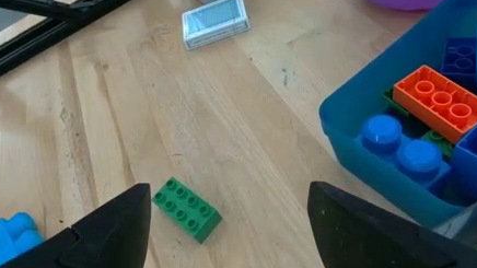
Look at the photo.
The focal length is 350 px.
hand lateral shift for the teal bin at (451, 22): right 0.22 m
horizontal and vertical end effector correction for the small green plastic brick at (190, 211): left 0.01 m, down 0.12 m
Fingers up or down in cam image for the teal bin: up
